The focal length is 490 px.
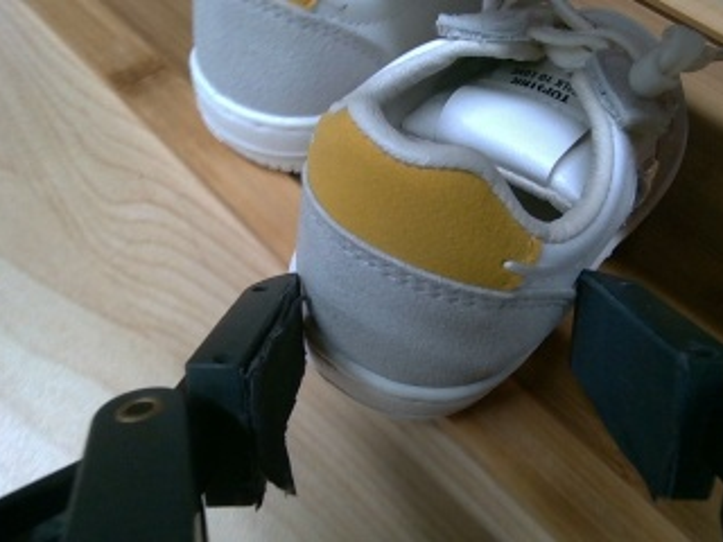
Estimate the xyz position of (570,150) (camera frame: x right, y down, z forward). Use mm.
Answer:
(39, -23, 89)

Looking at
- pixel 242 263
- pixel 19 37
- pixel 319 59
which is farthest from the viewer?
pixel 19 37

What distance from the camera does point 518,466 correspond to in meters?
0.12

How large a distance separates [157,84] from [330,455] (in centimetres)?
15.2

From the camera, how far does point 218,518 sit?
0.384 feet

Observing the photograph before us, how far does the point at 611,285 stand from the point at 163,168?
0.15 m

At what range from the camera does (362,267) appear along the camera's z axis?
0.08 meters

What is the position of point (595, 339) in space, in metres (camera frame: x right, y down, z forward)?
(0.042, 0.012, 0.085)

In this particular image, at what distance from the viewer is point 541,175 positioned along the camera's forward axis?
89mm

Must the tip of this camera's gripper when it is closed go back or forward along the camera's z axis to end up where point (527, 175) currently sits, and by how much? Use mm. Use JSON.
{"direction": "back", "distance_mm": 20}

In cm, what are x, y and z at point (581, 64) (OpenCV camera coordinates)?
(4.1, -3.8, 8.8)

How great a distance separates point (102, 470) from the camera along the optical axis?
55 millimetres

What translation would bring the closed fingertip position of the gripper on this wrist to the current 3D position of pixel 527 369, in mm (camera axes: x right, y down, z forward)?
(30, 22, 27)

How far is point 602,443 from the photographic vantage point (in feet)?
0.42

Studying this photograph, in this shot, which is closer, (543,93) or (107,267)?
(543,93)

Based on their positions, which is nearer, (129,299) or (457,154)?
(457,154)

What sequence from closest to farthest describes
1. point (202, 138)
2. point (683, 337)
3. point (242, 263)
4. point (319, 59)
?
point (683, 337) < point (319, 59) < point (242, 263) < point (202, 138)

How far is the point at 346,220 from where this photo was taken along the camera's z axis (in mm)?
83

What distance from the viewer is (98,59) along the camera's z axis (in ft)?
0.66

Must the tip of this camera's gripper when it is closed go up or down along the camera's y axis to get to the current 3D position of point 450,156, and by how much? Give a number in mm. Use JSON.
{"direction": "up", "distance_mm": 24}

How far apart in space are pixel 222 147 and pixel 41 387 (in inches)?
3.61

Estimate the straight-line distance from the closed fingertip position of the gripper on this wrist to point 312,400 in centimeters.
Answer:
4.8

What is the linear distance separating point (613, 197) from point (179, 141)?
0.15 metres

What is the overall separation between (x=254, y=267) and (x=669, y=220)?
5.56 inches

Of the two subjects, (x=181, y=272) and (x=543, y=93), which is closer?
(x=543, y=93)

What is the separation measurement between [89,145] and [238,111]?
64 mm

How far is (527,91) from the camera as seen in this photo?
0.09 m
